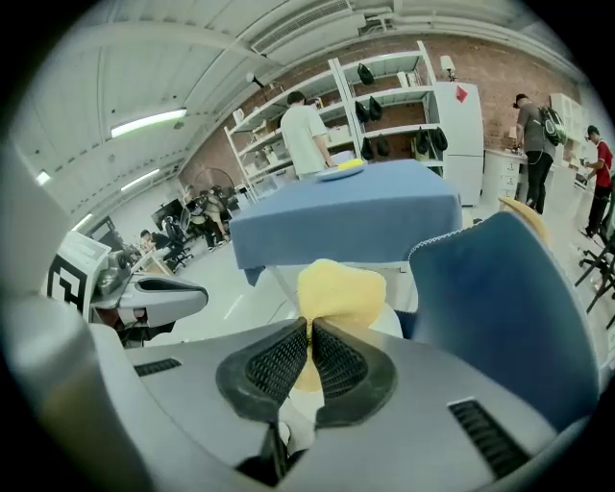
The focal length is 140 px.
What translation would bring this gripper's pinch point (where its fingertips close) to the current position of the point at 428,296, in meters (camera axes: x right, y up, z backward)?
(0.266, -0.056, -0.151)

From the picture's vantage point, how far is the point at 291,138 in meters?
1.28

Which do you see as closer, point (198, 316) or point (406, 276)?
point (406, 276)

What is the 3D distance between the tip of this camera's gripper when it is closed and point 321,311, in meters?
0.02

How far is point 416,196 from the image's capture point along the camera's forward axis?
0.881 ft

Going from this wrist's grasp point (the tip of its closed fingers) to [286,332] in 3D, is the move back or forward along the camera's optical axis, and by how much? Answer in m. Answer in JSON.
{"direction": "back", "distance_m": 0.022}

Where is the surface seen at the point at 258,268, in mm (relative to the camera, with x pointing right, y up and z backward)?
(-281, -118, -758)

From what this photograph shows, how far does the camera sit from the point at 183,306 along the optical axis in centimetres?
12.8

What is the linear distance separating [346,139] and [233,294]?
231.7 centimetres

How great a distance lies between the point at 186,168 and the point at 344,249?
249.92 inches

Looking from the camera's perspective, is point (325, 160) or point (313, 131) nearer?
point (313, 131)

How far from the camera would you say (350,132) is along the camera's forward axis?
1.50 meters

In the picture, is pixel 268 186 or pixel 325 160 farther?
pixel 268 186

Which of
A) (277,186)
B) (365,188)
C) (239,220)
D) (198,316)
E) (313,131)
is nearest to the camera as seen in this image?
(365,188)

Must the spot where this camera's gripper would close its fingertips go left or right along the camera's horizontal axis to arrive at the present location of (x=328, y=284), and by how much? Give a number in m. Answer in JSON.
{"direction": "right", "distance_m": 0.022}

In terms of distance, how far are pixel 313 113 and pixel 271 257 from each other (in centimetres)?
142.3

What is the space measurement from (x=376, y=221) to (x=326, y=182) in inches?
15.10

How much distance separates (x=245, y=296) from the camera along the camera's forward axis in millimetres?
1398

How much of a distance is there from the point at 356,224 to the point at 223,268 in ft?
7.38

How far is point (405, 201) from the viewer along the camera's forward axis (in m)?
0.28

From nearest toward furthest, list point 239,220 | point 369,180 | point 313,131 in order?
1. point 369,180
2. point 239,220
3. point 313,131

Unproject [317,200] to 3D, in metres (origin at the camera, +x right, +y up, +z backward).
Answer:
(0.024, 0.140, -0.421)

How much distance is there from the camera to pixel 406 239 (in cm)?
33.0

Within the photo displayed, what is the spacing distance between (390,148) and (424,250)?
223.9 cm

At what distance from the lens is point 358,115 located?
1318 mm

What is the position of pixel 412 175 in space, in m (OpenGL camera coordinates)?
(0.334, 0.233, -0.385)

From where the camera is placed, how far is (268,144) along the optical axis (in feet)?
6.87
